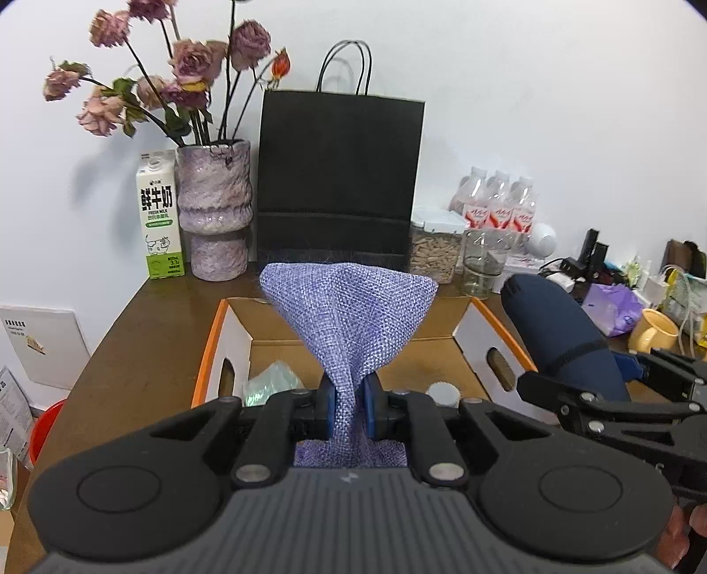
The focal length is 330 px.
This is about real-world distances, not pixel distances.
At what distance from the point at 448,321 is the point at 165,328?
1.356 ft

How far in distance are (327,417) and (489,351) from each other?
0.347 metres

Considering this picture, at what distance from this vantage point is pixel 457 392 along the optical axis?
1.150 feet

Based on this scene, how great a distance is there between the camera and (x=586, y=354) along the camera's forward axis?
0.151 m

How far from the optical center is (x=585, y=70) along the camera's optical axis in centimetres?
49.4

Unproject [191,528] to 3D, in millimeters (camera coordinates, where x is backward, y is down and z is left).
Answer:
(-40, 39, 26)

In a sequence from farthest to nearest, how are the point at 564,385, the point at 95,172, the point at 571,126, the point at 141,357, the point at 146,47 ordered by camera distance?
the point at 571,126 → the point at 95,172 → the point at 146,47 → the point at 141,357 → the point at 564,385

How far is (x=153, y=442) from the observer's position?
0.201 ft

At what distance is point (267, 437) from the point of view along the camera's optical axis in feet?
0.238

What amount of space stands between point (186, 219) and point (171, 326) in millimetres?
184

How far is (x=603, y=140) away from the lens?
586 mm

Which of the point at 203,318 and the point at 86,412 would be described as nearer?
the point at 86,412

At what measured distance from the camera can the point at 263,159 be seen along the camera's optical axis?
1.558 ft

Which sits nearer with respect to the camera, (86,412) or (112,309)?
(86,412)

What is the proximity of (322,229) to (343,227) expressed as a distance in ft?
0.116

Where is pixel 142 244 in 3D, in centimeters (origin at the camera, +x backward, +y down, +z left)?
(-62.1, -11.2, 46.0)

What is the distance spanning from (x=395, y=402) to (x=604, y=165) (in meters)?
0.908

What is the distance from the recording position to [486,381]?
0.377 meters

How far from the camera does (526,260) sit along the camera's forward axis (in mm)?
625

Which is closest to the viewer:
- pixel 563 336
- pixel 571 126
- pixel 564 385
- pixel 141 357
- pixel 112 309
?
pixel 564 385

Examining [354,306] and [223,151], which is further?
[223,151]

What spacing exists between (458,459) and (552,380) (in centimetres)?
11.8

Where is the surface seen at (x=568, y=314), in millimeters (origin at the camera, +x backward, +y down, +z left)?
(-170, 12, -134)
